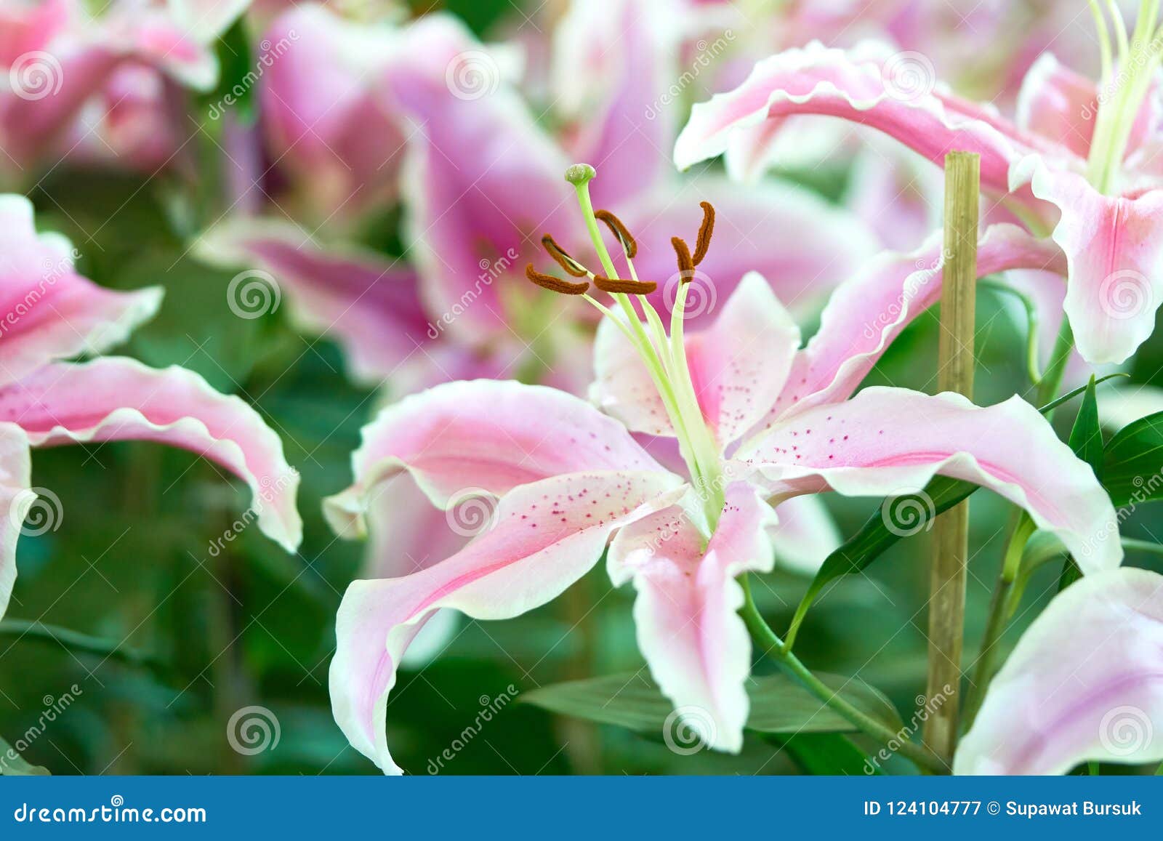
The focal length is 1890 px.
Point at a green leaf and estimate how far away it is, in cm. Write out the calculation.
Position in the image: (765, 703)
Edge pixels: (521, 697), (898, 714)
Span in pixels = √((898 − 521)² + (714 − 697)²) = 377 px
Physical span ≈ 10.5 cm
Depth = focal length × physical span / span in pixels = 1890 × 10.5 / 377 = 52.6 cm
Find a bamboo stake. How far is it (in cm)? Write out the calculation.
Position in the image: (957, 514)
Edge pixels: (939, 756), (967, 156)
Span in pixels = √((967 − 939)² + (756 − 156)²) = 601 px
Physical span ≈ 15.6 cm
Depth = focal length × physical span / span in pixels = 1890 × 15.6 / 601 = 49.1 cm
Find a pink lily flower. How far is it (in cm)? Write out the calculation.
Position in the image: (651, 503)
Edge pixels: (343, 532), (1041, 416)
Span in pixels = √((1041 − 343)² + (532 − 416)²) = 708 px
Physical span ≈ 18.1 cm
Depth = focal length × physical span / span in pixels = 1890 × 18.1 / 708 = 48.3 cm
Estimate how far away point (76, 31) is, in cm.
65.4
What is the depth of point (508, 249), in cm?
67.0
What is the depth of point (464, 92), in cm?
63.7
